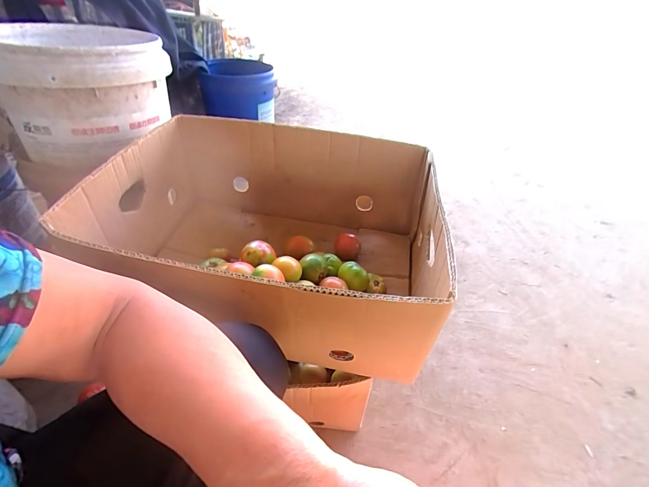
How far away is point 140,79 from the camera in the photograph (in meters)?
0.582

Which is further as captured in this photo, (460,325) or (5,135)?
(460,325)

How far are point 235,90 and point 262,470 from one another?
1.268 m

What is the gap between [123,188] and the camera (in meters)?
0.537

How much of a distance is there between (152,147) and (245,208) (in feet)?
0.742

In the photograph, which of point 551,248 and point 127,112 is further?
point 551,248

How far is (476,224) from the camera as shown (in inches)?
45.56

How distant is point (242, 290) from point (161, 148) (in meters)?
0.403

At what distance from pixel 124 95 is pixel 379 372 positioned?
63.0cm

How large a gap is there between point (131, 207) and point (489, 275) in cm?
93.9

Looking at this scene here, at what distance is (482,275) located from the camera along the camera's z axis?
98.2cm

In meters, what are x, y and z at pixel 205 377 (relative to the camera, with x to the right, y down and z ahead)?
(-0.078, 0.088, 0.217)

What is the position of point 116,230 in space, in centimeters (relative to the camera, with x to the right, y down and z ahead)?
(-33.9, -2.1, 53.5)

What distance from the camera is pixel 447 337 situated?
802 millimetres

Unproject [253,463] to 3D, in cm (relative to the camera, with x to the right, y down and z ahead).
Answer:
(-3.8, 11.8, 17.7)

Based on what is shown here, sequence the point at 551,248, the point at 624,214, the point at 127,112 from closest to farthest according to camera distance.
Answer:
the point at 127,112 < the point at 551,248 < the point at 624,214

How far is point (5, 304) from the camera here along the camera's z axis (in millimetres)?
198

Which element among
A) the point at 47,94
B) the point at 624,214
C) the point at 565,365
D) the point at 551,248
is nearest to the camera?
the point at 47,94

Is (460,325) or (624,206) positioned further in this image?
(624,206)

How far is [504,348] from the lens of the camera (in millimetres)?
791

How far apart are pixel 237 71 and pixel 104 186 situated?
35.85 inches

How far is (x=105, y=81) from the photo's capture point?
0.539m

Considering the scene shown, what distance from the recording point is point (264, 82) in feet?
3.999
